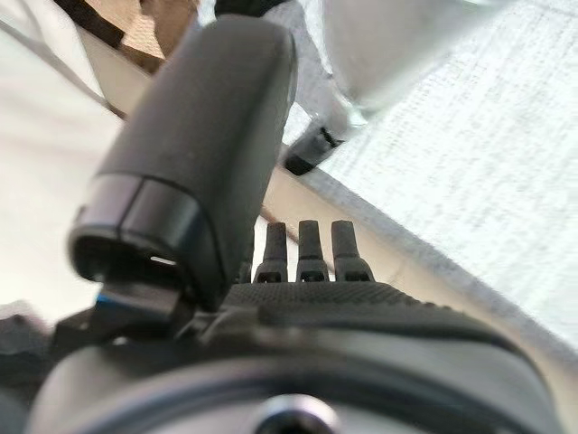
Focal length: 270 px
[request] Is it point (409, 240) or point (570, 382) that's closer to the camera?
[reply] point (570, 382)
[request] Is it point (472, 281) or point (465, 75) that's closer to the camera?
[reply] point (465, 75)
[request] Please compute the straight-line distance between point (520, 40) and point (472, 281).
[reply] 50.9 centimetres
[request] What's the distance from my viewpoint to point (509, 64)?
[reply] 53.4 centimetres
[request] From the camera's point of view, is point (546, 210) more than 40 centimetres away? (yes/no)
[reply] yes
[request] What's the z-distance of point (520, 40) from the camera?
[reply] 52.1 centimetres
